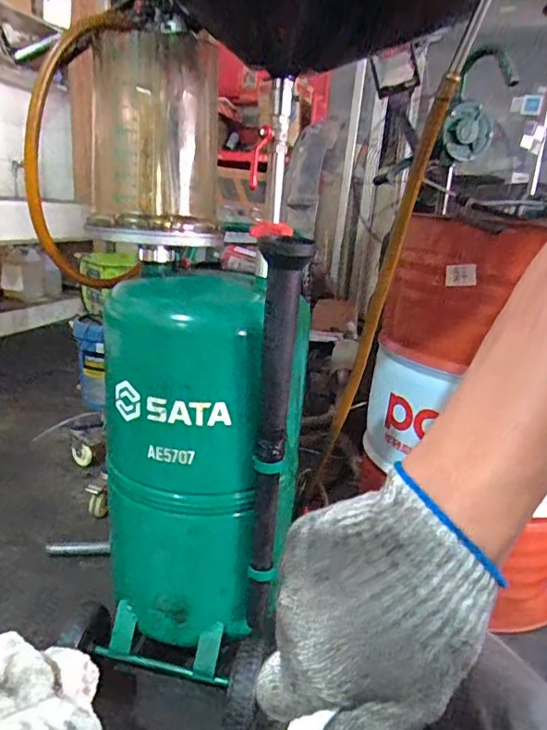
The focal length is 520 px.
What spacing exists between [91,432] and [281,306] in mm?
1195

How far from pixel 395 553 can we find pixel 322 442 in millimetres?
1752

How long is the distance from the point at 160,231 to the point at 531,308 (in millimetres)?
683

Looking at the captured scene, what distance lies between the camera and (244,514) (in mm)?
883

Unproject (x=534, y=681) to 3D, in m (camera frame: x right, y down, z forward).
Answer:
(0.223, 0.270, 0.442)

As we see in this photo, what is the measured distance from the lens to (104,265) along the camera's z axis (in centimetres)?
213.6

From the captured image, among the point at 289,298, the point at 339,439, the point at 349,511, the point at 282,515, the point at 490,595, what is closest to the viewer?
the point at 490,595

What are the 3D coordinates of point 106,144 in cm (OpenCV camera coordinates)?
(-28.3, -37.4, 88.0)

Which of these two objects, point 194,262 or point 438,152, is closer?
point 194,262

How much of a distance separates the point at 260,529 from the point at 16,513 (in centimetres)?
105.3

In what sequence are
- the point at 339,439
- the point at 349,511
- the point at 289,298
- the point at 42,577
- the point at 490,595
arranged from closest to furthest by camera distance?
the point at 490,595, the point at 349,511, the point at 289,298, the point at 42,577, the point at 339,439

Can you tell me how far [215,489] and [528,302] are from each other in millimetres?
695

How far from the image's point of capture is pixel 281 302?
0.789 metres

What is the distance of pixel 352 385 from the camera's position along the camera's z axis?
1877 millimetres

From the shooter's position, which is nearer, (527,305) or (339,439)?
(527,305)

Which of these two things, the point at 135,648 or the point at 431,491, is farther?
the point at 135,648

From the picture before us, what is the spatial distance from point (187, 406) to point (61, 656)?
466mm

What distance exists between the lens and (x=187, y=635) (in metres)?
0.943

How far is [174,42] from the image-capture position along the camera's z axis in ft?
2.743

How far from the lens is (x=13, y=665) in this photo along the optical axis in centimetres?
77.3

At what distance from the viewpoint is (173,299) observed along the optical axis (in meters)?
0.813

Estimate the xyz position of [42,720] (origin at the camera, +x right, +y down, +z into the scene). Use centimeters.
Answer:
(-31.1, 47.9, 69.8)

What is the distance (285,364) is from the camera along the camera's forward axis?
838 millimetres
